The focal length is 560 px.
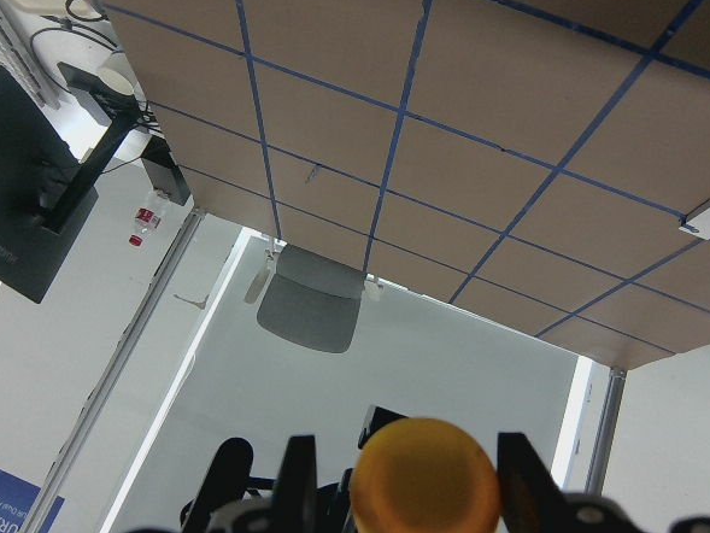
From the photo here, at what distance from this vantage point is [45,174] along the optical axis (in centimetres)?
121.2

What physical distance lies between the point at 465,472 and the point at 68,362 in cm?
264.5

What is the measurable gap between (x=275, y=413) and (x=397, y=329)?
0.550m

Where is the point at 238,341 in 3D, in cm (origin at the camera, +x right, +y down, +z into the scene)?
(-44.9, 29.0, 216.3)

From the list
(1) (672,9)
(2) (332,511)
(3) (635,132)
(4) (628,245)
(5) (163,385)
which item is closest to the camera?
(2) (332,511)

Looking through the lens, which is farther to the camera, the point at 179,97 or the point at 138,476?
the point at 138,476

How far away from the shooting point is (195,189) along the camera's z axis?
1393 millimetres

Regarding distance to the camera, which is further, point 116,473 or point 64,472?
point 116,473

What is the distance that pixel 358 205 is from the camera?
114.0cm

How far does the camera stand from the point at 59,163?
125.0 cm

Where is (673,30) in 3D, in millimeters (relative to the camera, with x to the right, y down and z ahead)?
(311, -230, 540)

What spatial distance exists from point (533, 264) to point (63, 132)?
1.201 metres

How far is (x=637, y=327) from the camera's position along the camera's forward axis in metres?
1.180

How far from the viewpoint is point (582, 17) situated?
564 mm

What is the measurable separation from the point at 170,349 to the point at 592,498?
2.302m

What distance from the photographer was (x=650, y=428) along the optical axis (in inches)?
89.33

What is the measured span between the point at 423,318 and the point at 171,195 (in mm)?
1056

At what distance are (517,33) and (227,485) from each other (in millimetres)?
543

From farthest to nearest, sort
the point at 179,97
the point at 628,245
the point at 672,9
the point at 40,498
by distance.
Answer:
the point at 40,498 → the point at 179,97 → the point at 628,245 → the point at 672,9

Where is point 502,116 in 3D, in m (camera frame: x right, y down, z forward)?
(0.196, -0.200, 0.743)

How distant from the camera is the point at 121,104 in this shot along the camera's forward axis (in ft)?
4.034

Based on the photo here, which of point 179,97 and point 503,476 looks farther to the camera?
point 179,97

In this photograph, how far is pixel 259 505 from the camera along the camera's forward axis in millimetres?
124
